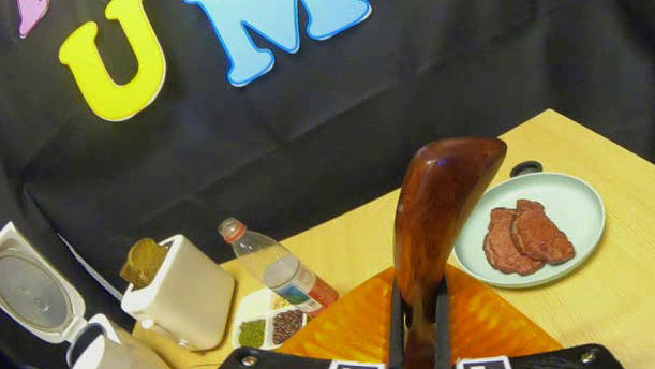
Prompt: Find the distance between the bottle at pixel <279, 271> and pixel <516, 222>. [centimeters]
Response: around 30.3 cm

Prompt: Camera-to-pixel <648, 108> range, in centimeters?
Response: around 49.5 cm

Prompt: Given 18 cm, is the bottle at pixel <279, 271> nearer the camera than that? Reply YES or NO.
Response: NO

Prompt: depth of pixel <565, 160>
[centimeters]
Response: around 44.8 cm

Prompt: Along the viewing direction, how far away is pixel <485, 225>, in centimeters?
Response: around 45.0 cm

